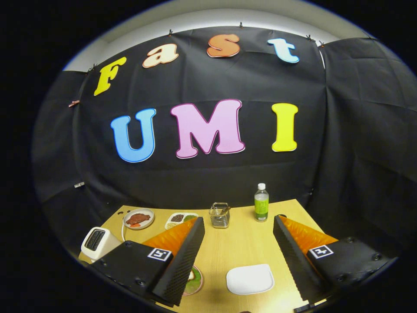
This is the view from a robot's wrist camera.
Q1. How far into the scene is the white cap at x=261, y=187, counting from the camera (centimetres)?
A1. 54.2 cm

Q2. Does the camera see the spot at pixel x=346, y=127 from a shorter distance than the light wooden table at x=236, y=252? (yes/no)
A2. No

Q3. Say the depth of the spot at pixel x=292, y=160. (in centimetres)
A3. 75.8 cm

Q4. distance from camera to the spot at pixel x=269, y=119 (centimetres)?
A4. 71.5 cm

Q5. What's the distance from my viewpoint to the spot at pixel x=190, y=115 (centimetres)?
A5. 73.6 cm

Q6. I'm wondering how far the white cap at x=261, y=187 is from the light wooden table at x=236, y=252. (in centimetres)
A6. 32.2 cm

